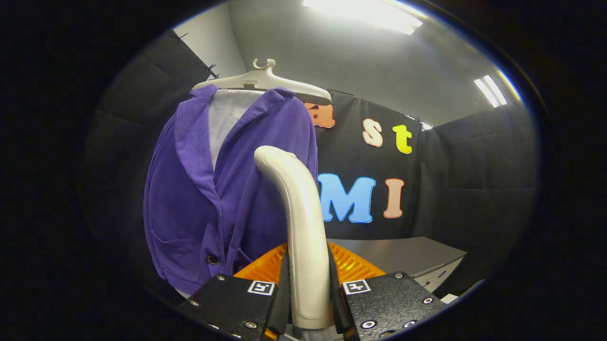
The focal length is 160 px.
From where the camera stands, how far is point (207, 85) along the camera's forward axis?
0.25 meters

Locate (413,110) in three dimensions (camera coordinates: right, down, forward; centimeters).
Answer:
(178.0, -129.6, 196.1)

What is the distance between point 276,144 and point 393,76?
2495 millimetres

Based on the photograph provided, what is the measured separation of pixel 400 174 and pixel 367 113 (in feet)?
1.78

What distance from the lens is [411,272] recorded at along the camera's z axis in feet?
0.83

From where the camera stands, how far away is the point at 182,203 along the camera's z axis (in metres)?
0.20

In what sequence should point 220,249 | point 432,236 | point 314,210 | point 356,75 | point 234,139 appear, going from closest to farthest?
1. point 314,210
2. point 220,249
3. point 234,139
4. point 432,236
5. point 356,75

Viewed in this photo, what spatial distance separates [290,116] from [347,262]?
27.2cm

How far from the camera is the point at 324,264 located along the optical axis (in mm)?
92

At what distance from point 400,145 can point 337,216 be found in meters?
0.74

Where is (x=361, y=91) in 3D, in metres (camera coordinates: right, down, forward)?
(0.773, -1.426, 1.843)

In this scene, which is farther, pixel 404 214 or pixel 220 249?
pixel 404 214

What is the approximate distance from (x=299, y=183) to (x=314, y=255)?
2.77 inches

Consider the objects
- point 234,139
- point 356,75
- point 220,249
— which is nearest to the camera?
point 220,249

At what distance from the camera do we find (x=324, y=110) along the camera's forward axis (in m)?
0.88

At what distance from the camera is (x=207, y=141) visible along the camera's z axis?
0.759 feet

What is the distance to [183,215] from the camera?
0.20 m

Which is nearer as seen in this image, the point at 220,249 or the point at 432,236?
the point at 220,249

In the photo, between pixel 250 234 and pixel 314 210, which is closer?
pixel 314 210

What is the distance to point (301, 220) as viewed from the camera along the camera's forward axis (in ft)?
0.38

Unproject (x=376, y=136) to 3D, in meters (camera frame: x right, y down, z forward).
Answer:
(0.453, -0.310, 0.937)

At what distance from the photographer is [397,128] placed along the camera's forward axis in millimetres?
992

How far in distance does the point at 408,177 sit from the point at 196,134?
1164 millimetres
